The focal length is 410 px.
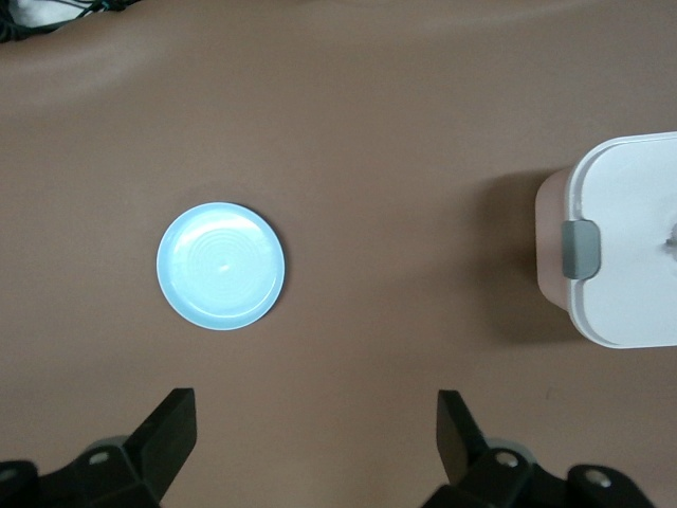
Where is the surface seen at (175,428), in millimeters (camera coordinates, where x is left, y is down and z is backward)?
(54, 55, -133)

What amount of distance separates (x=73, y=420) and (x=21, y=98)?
49.0cm

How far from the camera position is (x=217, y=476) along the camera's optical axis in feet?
2.123

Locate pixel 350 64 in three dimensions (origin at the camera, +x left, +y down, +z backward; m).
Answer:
(-0.012, -0.275, -0.578)

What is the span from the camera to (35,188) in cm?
60.1

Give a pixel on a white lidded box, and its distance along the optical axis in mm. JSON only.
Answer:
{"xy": [624, 255], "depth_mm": 449}

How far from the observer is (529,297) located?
0.612 m

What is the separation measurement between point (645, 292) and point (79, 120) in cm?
77.0

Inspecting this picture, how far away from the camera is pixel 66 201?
1.977ft

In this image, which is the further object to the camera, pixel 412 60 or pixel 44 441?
pixel 44 441

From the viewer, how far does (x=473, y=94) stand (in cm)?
58.1

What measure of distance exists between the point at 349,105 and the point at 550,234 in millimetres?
324

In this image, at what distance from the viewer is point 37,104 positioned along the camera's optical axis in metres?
0.588

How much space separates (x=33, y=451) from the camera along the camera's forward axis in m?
0.645

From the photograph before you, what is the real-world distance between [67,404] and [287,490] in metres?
0.371

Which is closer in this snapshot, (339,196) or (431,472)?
(339,196)

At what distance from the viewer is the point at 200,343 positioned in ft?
2.046

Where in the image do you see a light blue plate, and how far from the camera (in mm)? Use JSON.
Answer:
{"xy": [220, 266], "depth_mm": 603}
